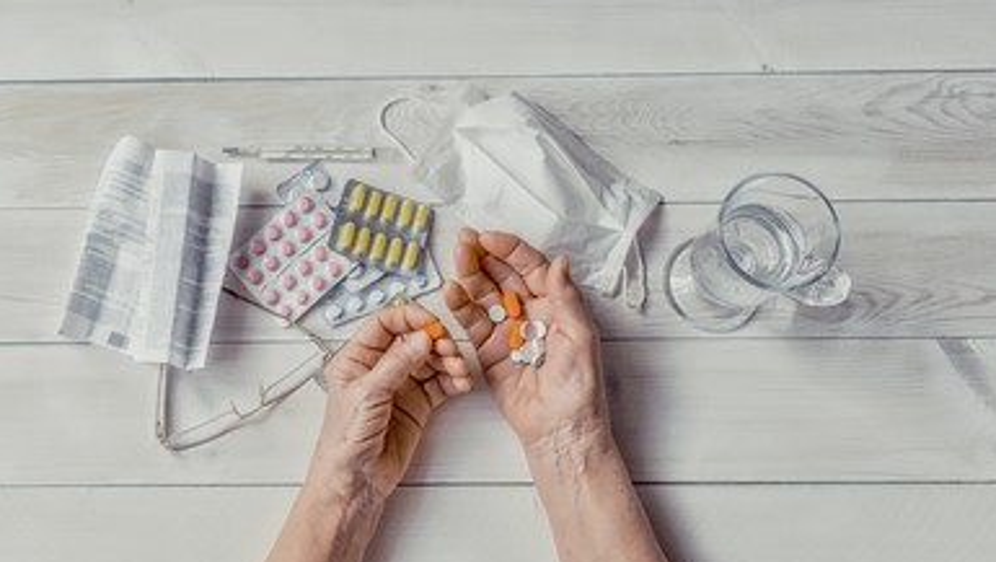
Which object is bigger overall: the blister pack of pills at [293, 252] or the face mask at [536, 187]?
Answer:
face mask
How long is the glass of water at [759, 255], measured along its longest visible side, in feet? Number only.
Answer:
0.5
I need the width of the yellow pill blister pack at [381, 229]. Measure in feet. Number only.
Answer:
0.2
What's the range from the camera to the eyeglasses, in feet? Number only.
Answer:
4.2
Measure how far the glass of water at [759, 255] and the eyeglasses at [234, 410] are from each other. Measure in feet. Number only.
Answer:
1.3
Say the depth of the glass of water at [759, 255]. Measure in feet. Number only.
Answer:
4.1
